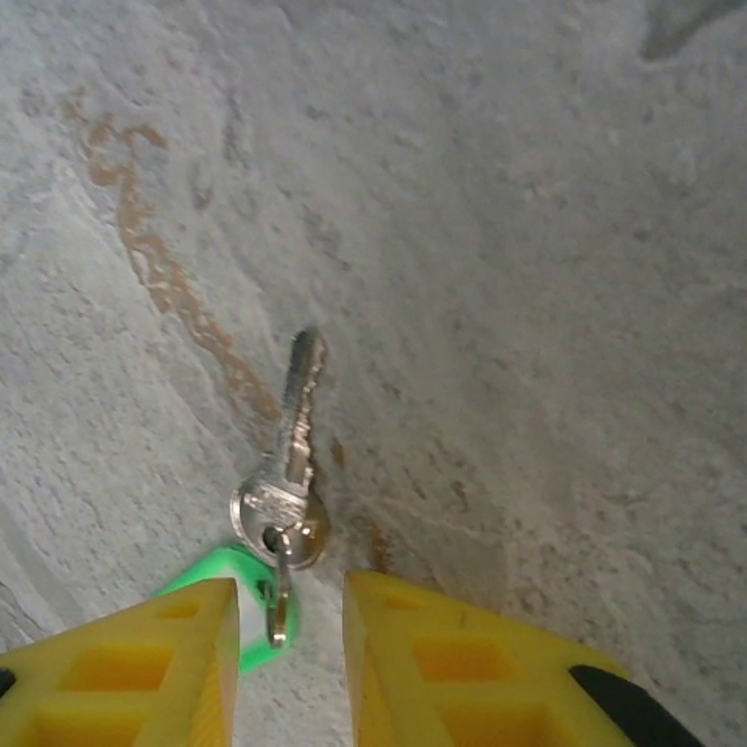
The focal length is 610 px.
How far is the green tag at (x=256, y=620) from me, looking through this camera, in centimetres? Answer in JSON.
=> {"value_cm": 11.1}
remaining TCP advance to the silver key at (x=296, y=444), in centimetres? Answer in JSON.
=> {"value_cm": 1.4}
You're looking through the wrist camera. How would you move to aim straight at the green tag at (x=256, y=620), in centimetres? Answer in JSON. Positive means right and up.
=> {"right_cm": -0.6, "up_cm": -1.6}
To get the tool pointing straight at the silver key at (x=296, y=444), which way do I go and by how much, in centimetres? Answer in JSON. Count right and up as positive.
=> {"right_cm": 0.1, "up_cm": 2.0}
